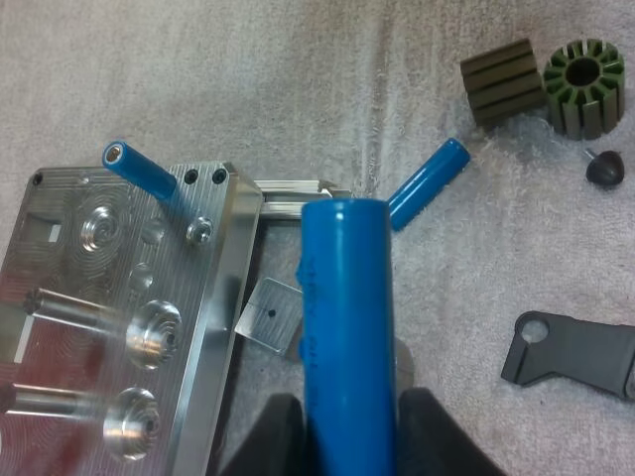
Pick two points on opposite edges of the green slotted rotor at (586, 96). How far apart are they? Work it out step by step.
Physical size ~ 5.2 cm
Edges: (580, 41), (592, 138)
Size in the image = sqrt((592 - 580)**2 + (138 - 41)**2) = 98 px
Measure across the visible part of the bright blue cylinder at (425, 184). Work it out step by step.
Physical size ~ 1.8 cm
Edges: (414, 173), (435, 195)
Size in the image = sqrt((435 - 414)**2 + (195 - 173)**2) = 30 px
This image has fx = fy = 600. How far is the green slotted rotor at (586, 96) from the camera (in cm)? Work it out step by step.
Distance = focal length * physical size / size in the image = 600 * 5.2 / 98 = 31.8 cm
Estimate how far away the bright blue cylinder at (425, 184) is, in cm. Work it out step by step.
Distance = focal length * physical size / size in the image = 600 * 1.8 / 30 = 36.0 cm
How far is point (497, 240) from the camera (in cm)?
35.1
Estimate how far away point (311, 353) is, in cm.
9.8
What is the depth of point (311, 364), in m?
0.10
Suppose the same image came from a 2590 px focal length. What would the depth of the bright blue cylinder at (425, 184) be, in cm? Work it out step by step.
Distance = focal length * physical size / size in the image = 2590 * 1.8 / 30 = 155.4 cm
